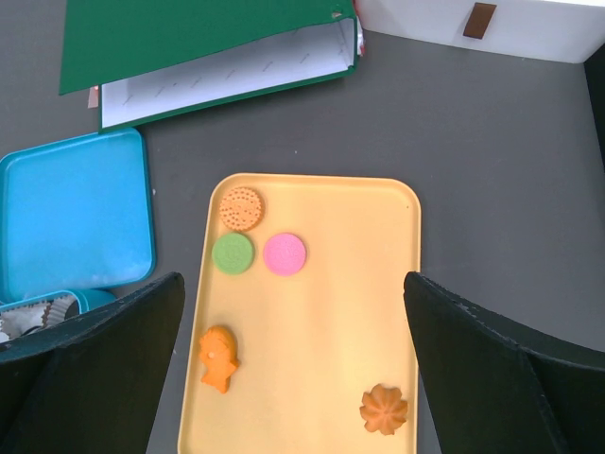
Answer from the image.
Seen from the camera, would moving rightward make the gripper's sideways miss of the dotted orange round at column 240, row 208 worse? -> Yes.
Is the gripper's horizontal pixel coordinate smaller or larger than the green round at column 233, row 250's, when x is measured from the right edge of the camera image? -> Smaller.
